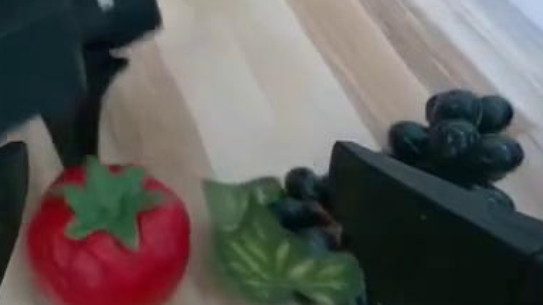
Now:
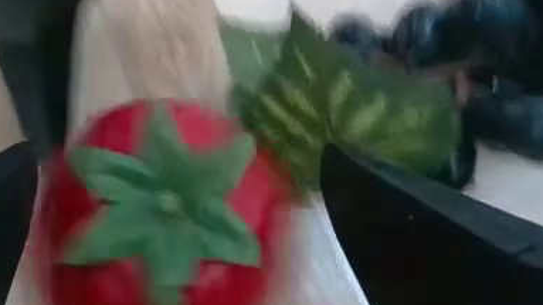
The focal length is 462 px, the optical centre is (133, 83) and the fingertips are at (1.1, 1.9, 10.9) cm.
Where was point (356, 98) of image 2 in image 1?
[294, 257]
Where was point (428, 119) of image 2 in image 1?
[348, 271]
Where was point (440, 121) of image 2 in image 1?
[351, 273]
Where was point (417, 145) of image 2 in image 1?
[336, 286]
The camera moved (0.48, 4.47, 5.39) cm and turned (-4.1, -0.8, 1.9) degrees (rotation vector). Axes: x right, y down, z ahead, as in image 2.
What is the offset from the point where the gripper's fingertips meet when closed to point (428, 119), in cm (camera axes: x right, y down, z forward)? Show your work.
Match in image 1: (348, 271)
Lens distortion: small
Corrected for the turn = (348, 271) rotated by (4.1, 0.8, -1.9) degrees = (356, 227)
Disparity in y = 227 − 119 = 108 px
Pixels from centre = 227 − 83 = 144 px
Depth = (focal length × move down − pixels from centre × move ahead) / disparity = (462 × 4.47 − 144 × 5.39) / 108 = (2065.14 − 776.16) / 108 = 1288.98 / 108 = 11.9 cm
Right of the camera = (x − centre x) × depth / focal length = (428 − 133) × 11.9 / 462 = 7.6 cm
Down from the camera = (y − centre y) × depth / focal length = (119 − 83) × 11.9 / 462 = 0.9 cm
Offset = (right, down, depth) − fingertips = (7.6, 0.9, 11.9) − (1.1, 1.9, 10.9) = (6.5, -1.0, 1.0) cm
If I closed now, would that point be between the fingertips? no
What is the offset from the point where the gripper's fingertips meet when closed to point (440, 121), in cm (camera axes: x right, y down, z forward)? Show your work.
Match in image 1: (351, 273)
Lens distortion: small
Corrected for the turn = (351, 273) rotated by (4.1, 0.8, -1.9) degrees = (359, 229)
Disparity in y = 229 − 121 = 108 px
Pixels from centre = 229 − 83 = 146 px
Depth = (focal length × move down − pixels from centre × move ahead) / disparity = (462 × 4.47 − 146 × 5.39) / 108 = (2065.14 − 786.94) / 108 = 1278.2 / 108 = 11.8 cm
Right of the camera = (x − centre x) × depth / focal length = (440 − 133) × 11.8 / 462 = 7.8 cm
Down from the camera = (y − centre y) × depth / focal length = (121 − 83) × 11.8 / 462 = 1.0 cm
Offset = (right, down, depth) − fingertips = (7.8, 1.0, 11.8) − (1.1, 1.9, 10.9) = (6.7, -0.9, 0.9) cm
If I closed now, would that point be between the fingertips? no
